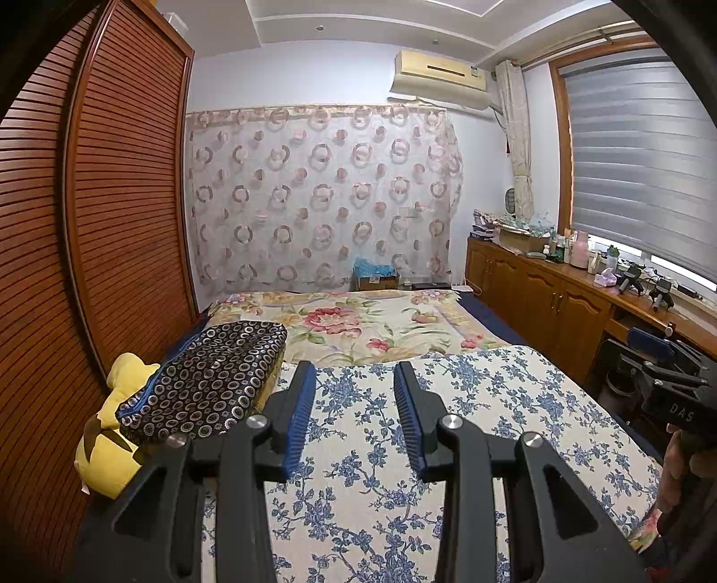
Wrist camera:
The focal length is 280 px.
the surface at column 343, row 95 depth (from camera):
1713mm
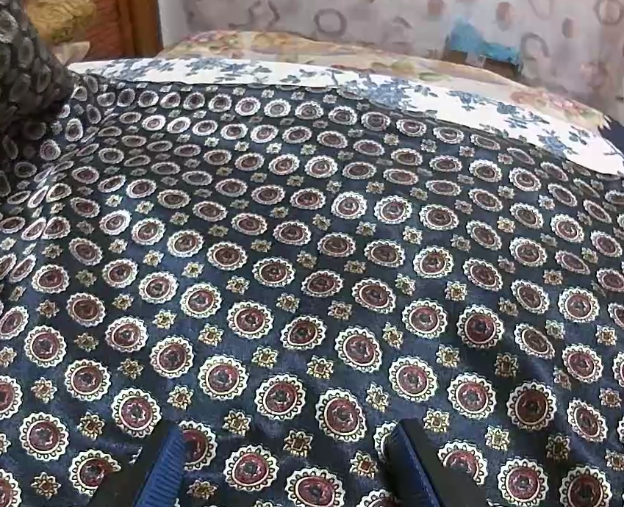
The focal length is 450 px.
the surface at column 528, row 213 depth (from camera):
183mm
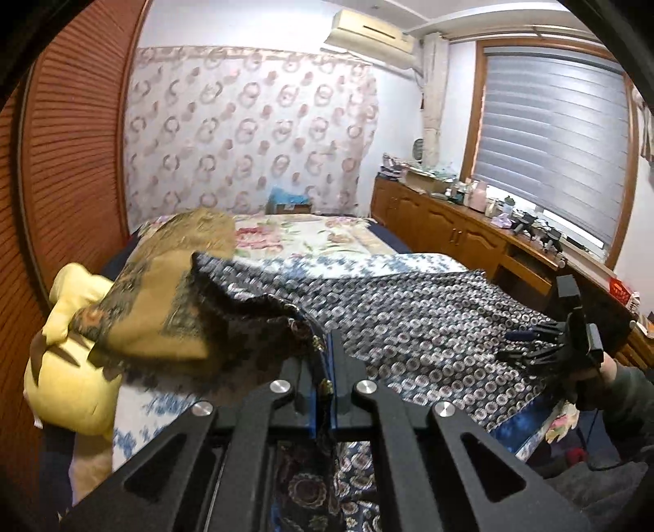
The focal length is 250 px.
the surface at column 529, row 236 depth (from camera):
1219mm
